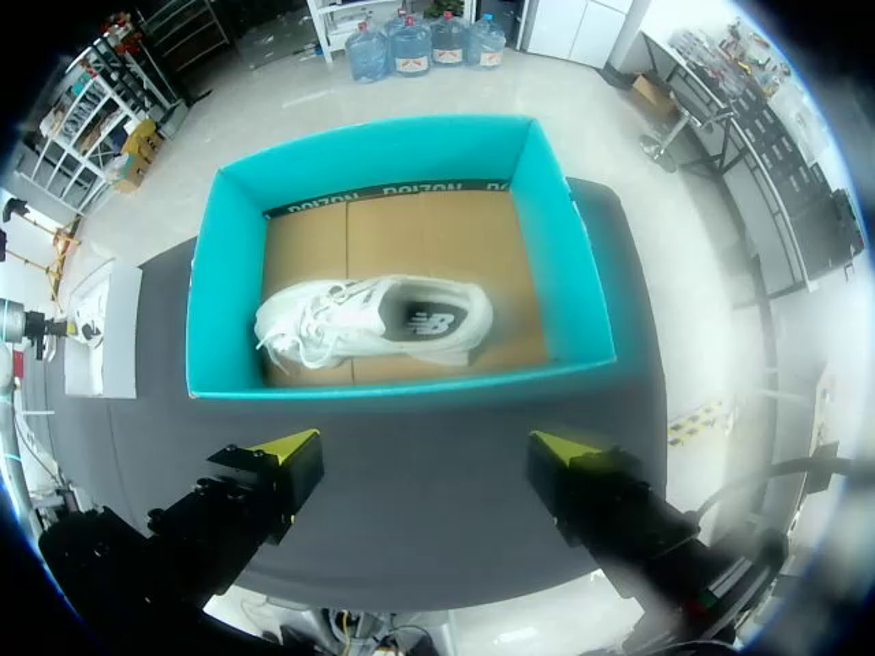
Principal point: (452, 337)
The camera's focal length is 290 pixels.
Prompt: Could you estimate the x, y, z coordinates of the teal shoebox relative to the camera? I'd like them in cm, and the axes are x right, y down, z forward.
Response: (-3.7, -22.2, 31.7)

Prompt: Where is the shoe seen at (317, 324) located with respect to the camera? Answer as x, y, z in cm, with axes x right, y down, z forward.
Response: (-11.2, -0.7, 27.8)

